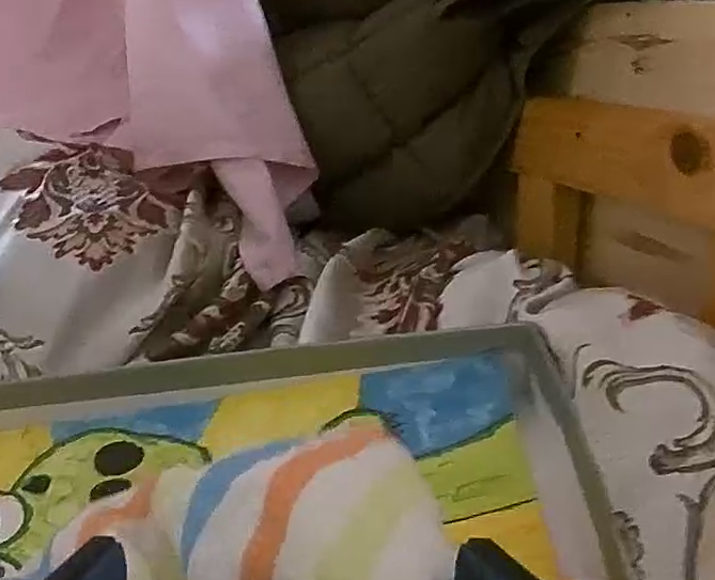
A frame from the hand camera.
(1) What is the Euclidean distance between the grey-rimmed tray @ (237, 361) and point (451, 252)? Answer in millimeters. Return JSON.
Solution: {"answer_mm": 189}
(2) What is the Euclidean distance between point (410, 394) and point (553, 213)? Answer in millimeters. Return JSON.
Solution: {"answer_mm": 228}
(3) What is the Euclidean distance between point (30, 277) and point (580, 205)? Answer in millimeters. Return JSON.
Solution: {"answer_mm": 363}
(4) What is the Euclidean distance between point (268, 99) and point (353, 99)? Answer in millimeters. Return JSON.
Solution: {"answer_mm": 64}
